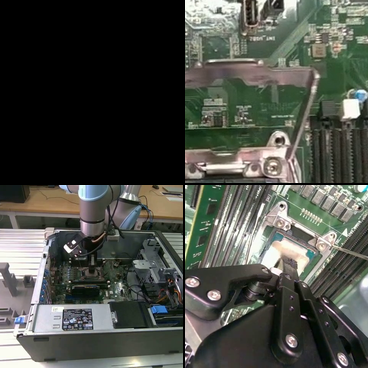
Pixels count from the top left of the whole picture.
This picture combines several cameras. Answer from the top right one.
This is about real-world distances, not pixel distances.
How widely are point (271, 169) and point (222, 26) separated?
74 millimetres

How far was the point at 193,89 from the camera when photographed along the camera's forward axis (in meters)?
0.169

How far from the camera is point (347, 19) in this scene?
18.9 cm

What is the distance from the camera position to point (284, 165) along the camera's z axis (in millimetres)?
172

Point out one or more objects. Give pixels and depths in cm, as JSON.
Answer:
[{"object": "cpu cover", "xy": [230, 72], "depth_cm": 11.6}, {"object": "green circuit board", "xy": [190, 21], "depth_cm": 17.2}]

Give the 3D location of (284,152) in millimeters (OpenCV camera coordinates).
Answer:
(3, 30, 174)

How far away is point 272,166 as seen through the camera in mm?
170

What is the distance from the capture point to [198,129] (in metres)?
0.168

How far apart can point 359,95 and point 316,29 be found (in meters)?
0.039

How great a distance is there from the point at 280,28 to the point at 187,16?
0.154ft

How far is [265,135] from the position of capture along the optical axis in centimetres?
17.5

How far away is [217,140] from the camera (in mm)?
170

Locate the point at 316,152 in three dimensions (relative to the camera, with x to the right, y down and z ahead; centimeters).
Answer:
(1.9, 3.0, 17.8)

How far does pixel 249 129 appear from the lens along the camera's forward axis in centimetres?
17.4

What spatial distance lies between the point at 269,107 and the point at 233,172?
3.7 centimetres
